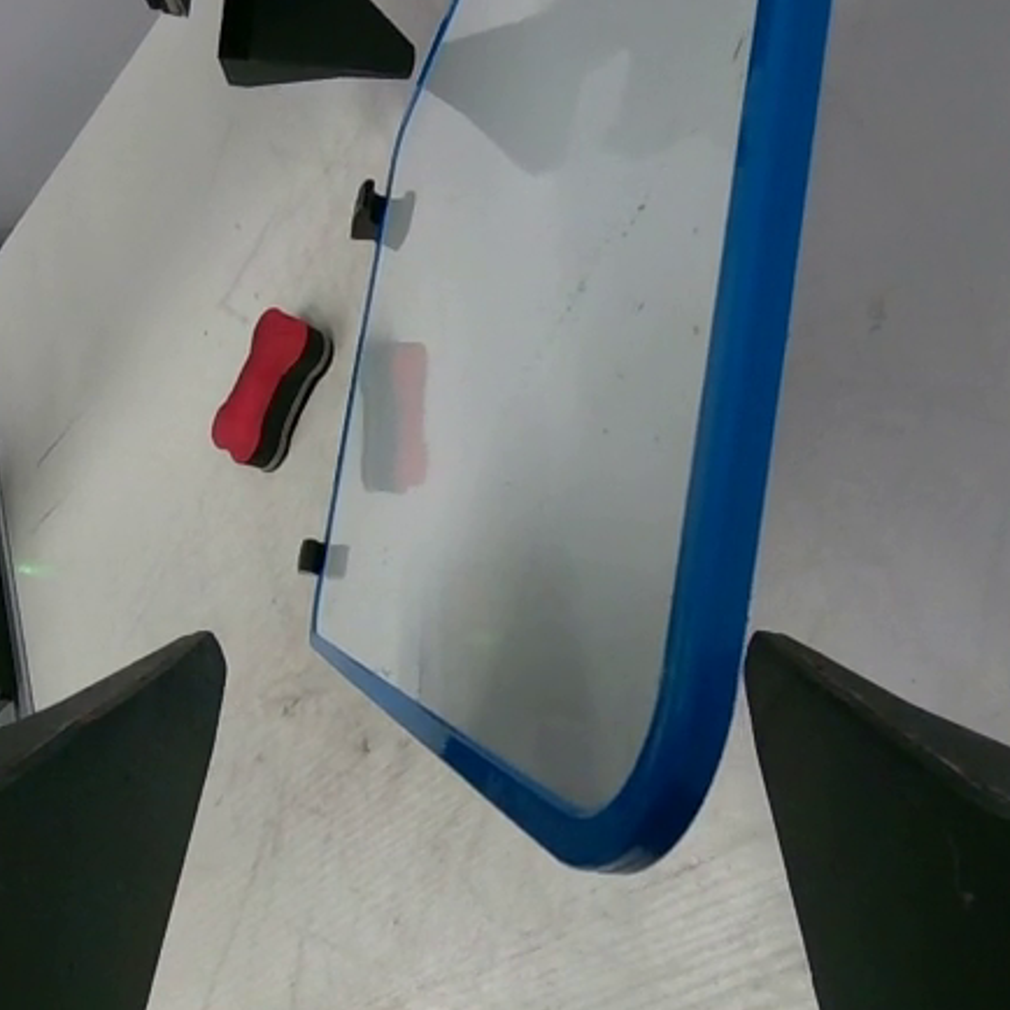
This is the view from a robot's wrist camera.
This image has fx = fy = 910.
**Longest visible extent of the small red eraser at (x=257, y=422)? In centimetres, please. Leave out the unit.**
7

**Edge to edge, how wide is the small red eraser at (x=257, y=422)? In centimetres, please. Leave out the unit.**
3

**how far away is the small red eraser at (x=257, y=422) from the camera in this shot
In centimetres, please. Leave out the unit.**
42

